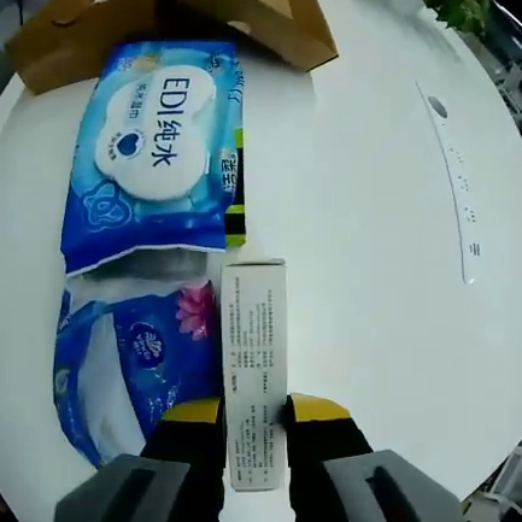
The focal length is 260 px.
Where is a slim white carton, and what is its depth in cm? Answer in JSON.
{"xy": [254, 362], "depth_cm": 10.8}
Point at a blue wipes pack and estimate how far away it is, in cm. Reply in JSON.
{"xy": [158, 151], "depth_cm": 12.7}
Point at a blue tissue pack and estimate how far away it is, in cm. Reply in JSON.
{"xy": [128, 362], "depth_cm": 9.9}
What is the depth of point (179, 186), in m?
0.130
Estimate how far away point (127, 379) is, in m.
0.098
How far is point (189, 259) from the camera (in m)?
0.161
